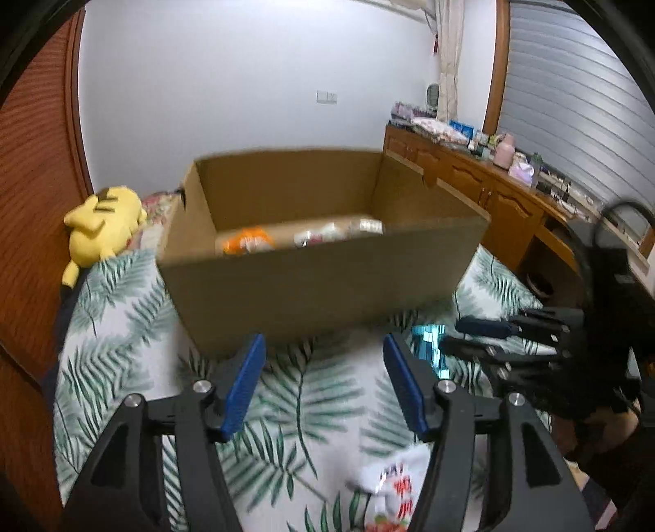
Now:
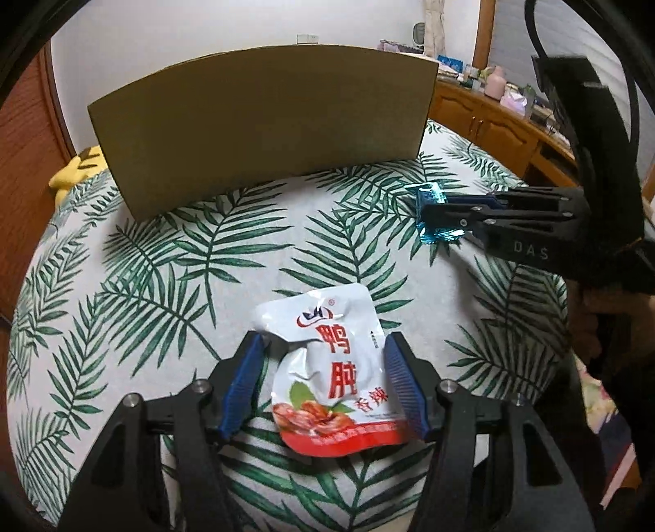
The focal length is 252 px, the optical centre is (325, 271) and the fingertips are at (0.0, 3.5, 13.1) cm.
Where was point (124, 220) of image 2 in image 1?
[186, 350]
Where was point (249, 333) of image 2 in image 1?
[347, 484]
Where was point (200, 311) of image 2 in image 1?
[302, 466]
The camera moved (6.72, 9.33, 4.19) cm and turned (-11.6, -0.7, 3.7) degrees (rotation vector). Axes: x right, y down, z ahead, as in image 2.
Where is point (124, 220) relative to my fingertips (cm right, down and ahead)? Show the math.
Match in image 1: (186, 350)
Lens distortion: too large to triangulate
Depth by eye ≈ 18.6 cm
Right of the camera ≈ -19.8 cm
Down from the camera ≈ -5.1 cm
Offset = (right, down, depth) − fingertips = (-19.8, -5.1, 18.6) − (0.0, 3.5, 13.1) = (-19.8, -8.6, 5.5) cm
Is that point where the fingertips would close? no
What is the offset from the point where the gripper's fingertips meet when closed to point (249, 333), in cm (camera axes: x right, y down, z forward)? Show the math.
Match in image 1: (347, 484)
Lens distortion: too large to triangulate
Depth by eye ≈ 11.3 cm
Right of the camera ≈ -3.6 cm
Down from the camera ≈ 2.9 cm
Offset = (right, down, depth) − fingertips = (-3.6, 2.9, 11.3) − (0.0, 3.5, 13.1) = (-3.6, -0.6, -1.8) cm
Is that point where the fingertips would close? maybe
